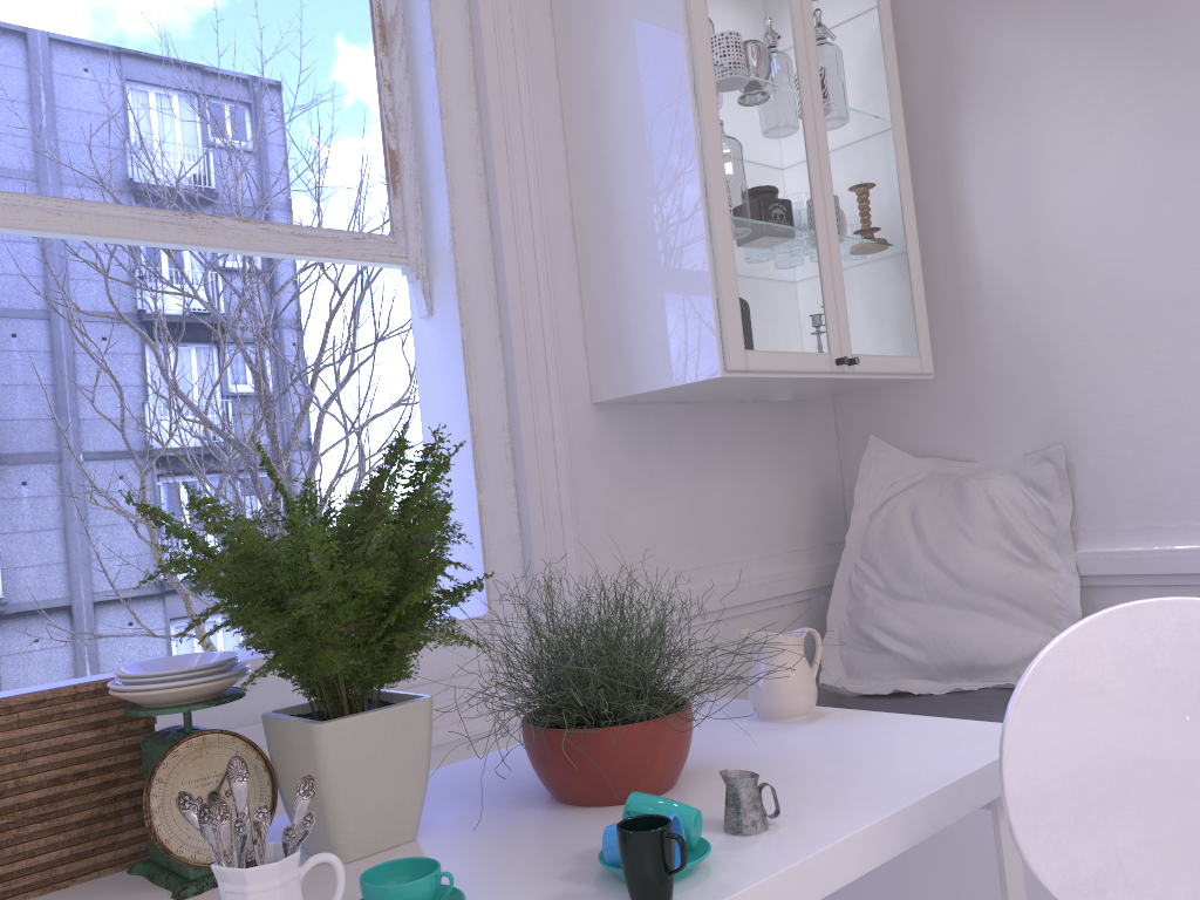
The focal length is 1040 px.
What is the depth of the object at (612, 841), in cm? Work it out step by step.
Edge pixels: (602, 842), (686, 835)
Real size ≈ 8.8 cm
Apparent size = √((686 - 602)² + (842 - 835)²) = 84 px
Depth = focal length × real size / apparent size = 1040 × 8.8 / 84 = 109.0 cm
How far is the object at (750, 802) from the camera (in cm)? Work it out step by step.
Edge pixels: (747, 770), (747, 835)
Real size ≈ 7.6 cm
Apparent size = 835 - 770 = 65 px
Depth = focal length × real size / apparent size = 1040 × 7.6 / 65 = 121.6 cm
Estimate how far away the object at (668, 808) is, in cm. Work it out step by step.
Edge pixels: (626, 800), (701, 834)
Real size ≈ 8.9 cm
Apparent size = √((701 - 626)² + (834 - 800)²) = 82 px
Depth = focal length × real size / apparent size = 1040 × 8.9 / 82 = 112.9 cm
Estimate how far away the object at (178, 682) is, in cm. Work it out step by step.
Edge pixels: (108, 689), (249, 669)
Real size ≈ 17.6 cm
Apparent size = √((249 - 108)² + (689 - 669)²) = 142 px
Depth = focal length × real size / apparent size = 1040 × 17.6 / 142 = 128.9 cm
